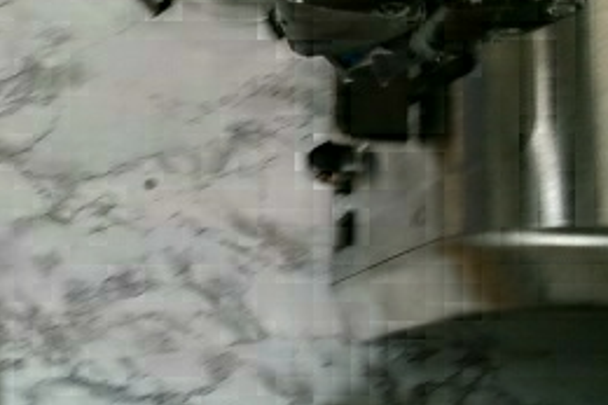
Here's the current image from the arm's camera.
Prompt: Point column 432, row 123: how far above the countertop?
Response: 0.15 metres

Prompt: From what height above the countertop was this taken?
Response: 0.37 metres

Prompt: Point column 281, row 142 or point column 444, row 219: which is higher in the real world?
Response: point column 444, row 219

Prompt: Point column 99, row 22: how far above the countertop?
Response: 0.00 metres

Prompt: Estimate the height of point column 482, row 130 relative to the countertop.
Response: 0.17 metres

